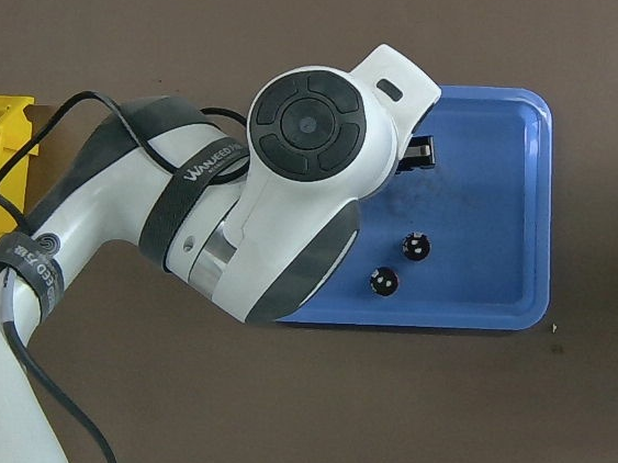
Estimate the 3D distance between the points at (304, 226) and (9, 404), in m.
0.18
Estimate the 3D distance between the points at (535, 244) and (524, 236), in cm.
2.1
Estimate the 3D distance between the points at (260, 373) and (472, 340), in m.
0.24
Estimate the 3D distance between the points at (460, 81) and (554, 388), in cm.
36.0
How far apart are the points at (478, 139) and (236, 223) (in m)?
0.44
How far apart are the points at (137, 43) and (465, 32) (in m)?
0.38
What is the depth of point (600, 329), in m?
0.84
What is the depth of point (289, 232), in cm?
46.4
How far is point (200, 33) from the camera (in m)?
0.88
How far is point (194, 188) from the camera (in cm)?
47.2
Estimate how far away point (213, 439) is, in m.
0.82
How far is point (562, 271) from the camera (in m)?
0.84
